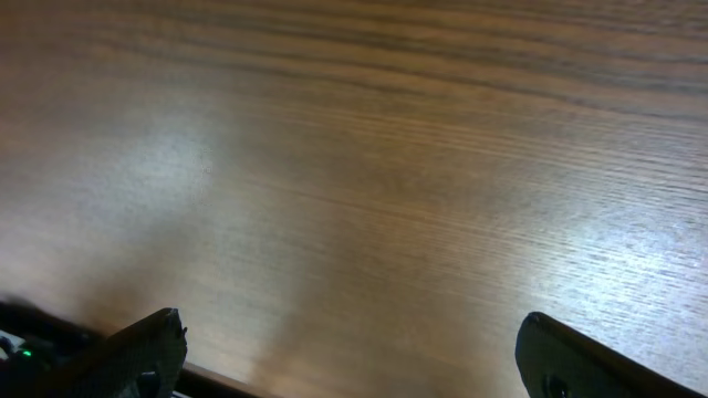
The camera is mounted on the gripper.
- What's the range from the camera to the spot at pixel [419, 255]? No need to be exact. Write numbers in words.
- eight inches
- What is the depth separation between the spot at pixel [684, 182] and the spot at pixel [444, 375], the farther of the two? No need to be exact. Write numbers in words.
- four inches
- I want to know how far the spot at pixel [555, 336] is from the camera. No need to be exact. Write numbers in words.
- three inches
